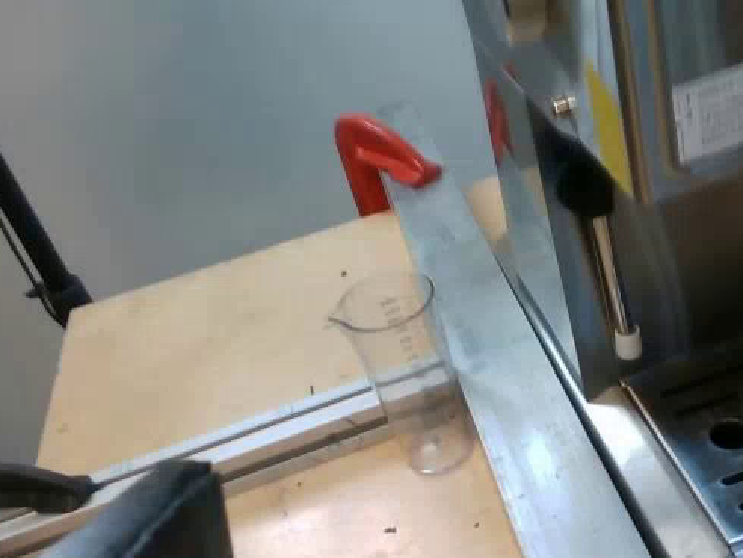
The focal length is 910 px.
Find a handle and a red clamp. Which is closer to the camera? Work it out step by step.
Handle: at (17, 486), depth ≈ 50.5 cm
Red clamp: at (370, 145), depth ≈ 72.5 cm
Depths: 50.5 < 72.5
Closer to the camera: handle
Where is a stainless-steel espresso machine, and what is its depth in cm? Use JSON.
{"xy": [719, 108], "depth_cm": 27.0}
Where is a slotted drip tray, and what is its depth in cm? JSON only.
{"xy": [730, 409], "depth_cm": 43.6}
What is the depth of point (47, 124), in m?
1.244
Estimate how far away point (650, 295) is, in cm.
44.1
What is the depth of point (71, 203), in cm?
130.7
